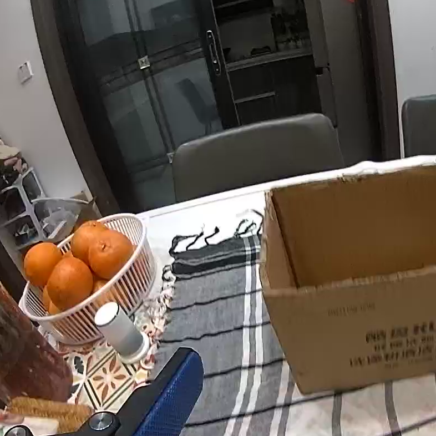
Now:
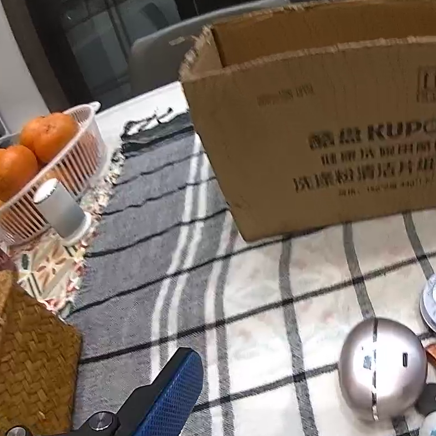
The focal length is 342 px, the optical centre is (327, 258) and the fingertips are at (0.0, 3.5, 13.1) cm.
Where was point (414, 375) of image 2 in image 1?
out of view
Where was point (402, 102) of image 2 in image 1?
out of view
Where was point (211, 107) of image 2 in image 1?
[287, 314]
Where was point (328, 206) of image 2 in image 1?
[374, 373]
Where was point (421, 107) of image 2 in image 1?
out of view
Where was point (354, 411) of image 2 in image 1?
out of view
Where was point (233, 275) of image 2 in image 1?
[292, 423]
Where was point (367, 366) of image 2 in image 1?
out of view
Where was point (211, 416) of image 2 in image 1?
out of view
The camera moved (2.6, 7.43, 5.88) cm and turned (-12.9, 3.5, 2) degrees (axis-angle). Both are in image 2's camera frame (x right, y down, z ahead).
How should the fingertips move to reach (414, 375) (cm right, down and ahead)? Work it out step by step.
Same point in image 1: out of view, so can't triangulate
Depth by eye ≈ 17.6 cm
Right of the camera ≈ 4.8 cm
Down from the camera ≈ 6.4 cm
From the fingertips = (right, down, depth) - fingertips = (4.8, 6.4, 17.6) - (0.0, 3.5, 13.1) = (4.8, 2.9, 4.5) cm
Would closing now pinch that exact spot? no
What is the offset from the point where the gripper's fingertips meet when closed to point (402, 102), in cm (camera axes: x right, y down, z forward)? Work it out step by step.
Same point in image 1: out of view, so can't triangulate
Depth by eye ≈ 19.1 cm
Right of the camera ≈ 4.6 cm
Down from the camera ≈ -9.6 cm
From the fingertips = (right, down, depth) - fingertips = (4.6, -9.6, 19.1) - (0.0, 3.5, 13.1) = (4.6, -13.1, 6.0) cm
Would closing now pinch that exact spot? no
